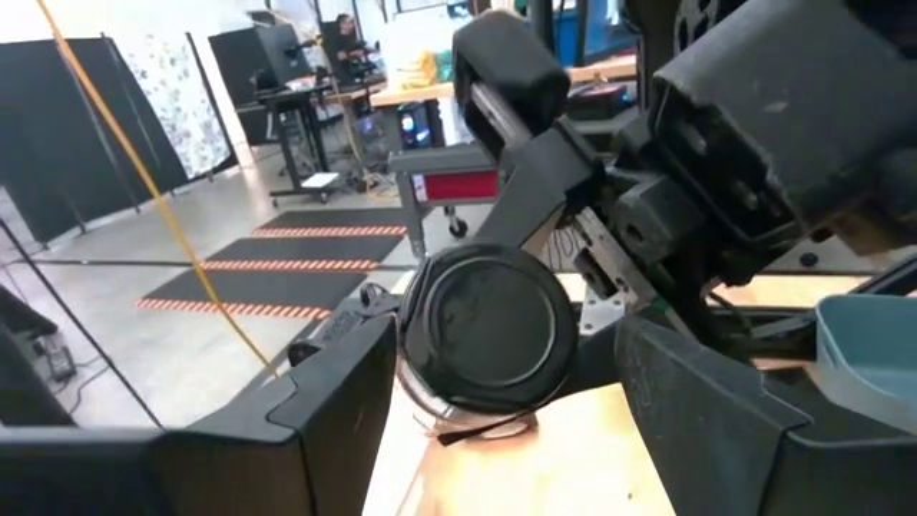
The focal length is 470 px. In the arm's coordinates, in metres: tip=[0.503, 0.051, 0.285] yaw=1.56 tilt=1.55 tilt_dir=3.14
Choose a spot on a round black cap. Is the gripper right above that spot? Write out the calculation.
Round black cap: pixel (485, 328)
Going straight down, the gripper lands at: (504, 343)
Error right in the picture ≈ -0.004 m
Error up in the picture ≈ -0.003 m
Picture right, in the arm's axes = (cos(yaw), sin(yaw)) = (cos(1.56), sin(1.56)) = (0.011, 1.000)
Picture up, in the arm's axes = (-sin(yaw), cos(yaw)) = (-1.000, 0.011)
Move = error right · picture right + error up · picture up = -0.004 · (0.011, 1.000) + (-0.003) · (-1.000, 0.011) = (0.003, -0.004) m
Target = tip + move = (0.503, 0.051) + (0.003, -0.004) = (0.506, 0.047) m
Distance to move = √(0.003² + (-0.004)²) = 0.005 m
Lined up (within 0.02 m)? 0.005 < 0.02, so yes
